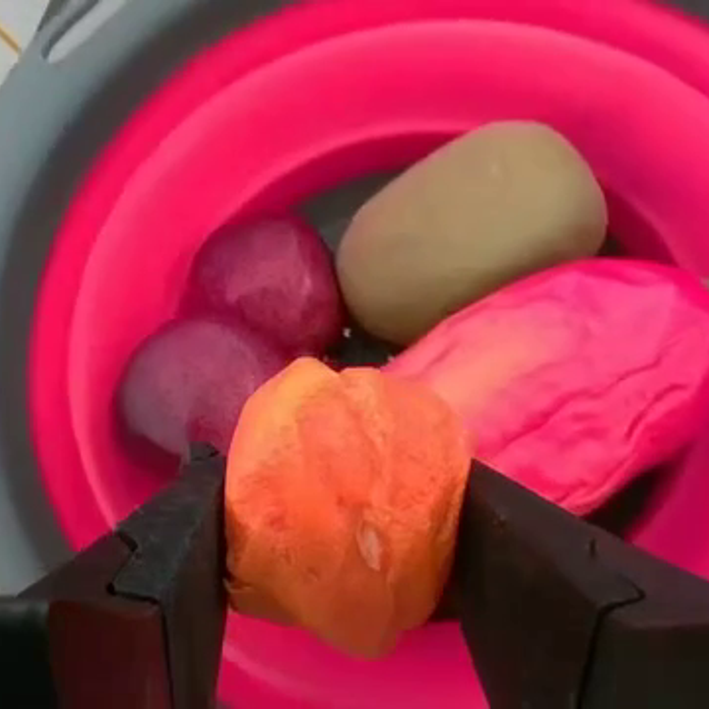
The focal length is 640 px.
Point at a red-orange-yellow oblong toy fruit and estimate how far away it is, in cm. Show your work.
Pixel: (351, 450)
Edges: (316, 635), (366, 368)
Apparent span = √((366 − 316)² + (635 − 368)²) = 272 px
Actual span ≈ 3.9 cm
Depth = focal length × actual span / apparent span = 640 × 3.9 / 272 = 9.2 cm
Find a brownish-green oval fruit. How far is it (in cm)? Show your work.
Pixel: (491, 213)
Edges: (340, 286), (587, 166)
Apparent span = √((587 − 340)² + (286 − 166)²) = 275 px
Actual span ≈ 6.7 cm
Depth = focal length × actual span / apparent span = 640 × 6.7 / 275 = 15.6 cm
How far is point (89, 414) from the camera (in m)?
0.158
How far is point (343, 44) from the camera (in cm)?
17.6
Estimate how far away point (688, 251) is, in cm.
15.6
